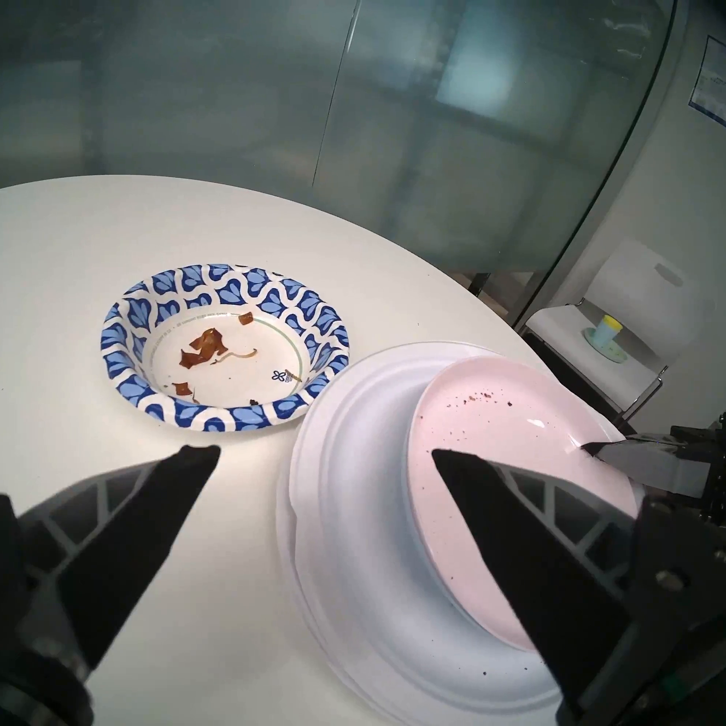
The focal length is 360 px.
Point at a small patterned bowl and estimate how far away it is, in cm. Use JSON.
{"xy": [283, 336], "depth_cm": 33.0}
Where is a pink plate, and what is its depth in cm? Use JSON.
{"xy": [498, 409], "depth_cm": 24.9}
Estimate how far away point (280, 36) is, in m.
0.555
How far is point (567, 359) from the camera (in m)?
1.130
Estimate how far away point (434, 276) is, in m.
0.518
